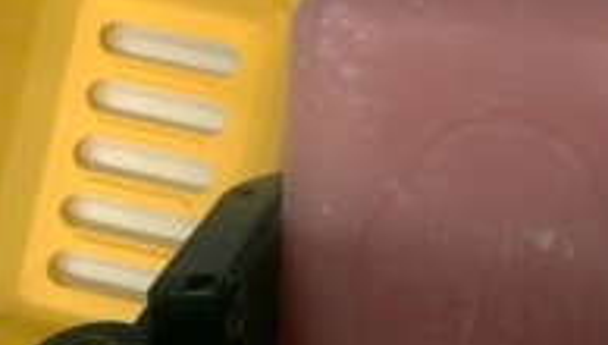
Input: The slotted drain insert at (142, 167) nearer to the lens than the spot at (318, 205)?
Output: no
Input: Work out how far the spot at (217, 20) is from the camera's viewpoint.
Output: 20.5 centimetres.
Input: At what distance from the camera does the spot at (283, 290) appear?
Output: Its depth is about 7.8 centimetres.
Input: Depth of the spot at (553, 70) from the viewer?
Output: I'd estimate 6.6 centimetres.
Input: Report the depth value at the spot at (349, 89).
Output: The camera is 6.9 centimetres from the spot at (349, 89).
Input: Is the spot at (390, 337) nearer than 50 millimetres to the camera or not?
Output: no
